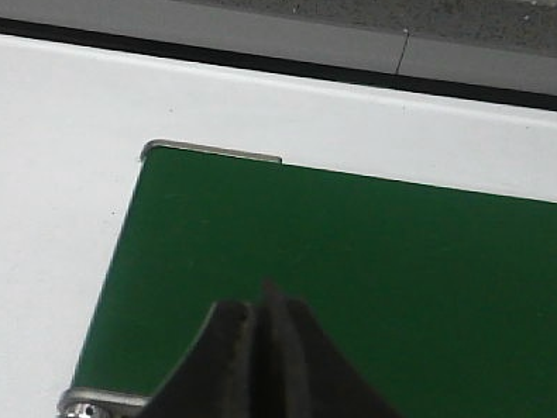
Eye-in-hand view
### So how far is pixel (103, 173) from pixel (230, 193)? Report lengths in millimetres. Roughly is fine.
130 mm

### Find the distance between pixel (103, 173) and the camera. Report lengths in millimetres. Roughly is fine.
466 mm

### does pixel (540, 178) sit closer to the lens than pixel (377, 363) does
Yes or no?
No

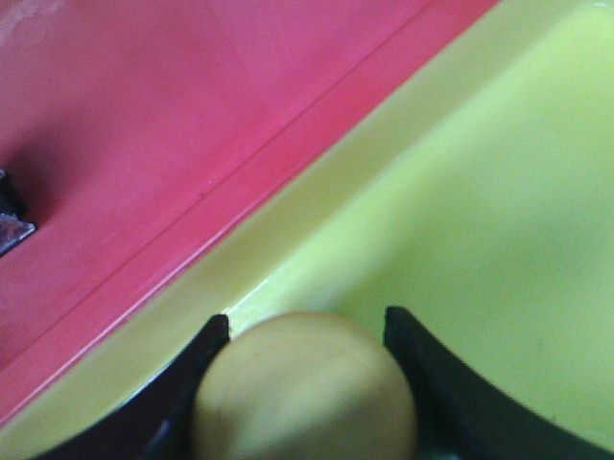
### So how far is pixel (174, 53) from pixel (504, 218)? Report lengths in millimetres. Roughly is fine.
140 mm

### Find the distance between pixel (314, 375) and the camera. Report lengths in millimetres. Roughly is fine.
82 mm

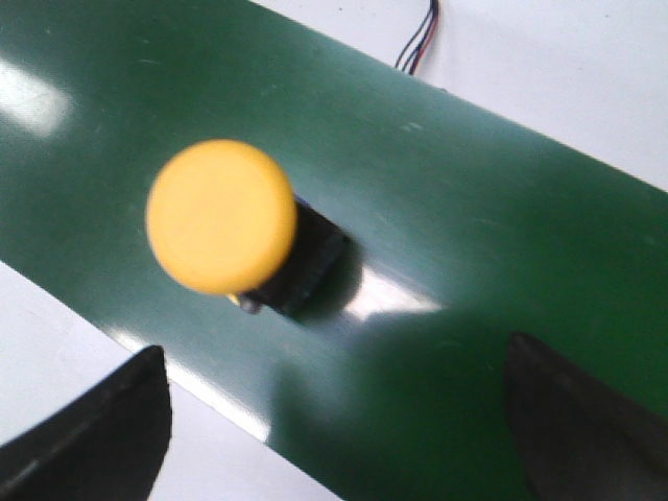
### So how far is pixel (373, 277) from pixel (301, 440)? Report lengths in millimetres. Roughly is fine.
65 mm

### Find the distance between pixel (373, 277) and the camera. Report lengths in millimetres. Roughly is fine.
192 mm

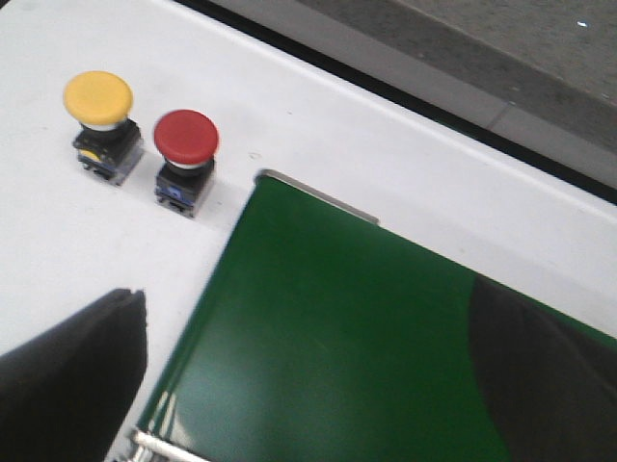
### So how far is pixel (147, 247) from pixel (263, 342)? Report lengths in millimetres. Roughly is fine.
122 mm

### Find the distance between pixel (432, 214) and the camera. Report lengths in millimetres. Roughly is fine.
391 mm

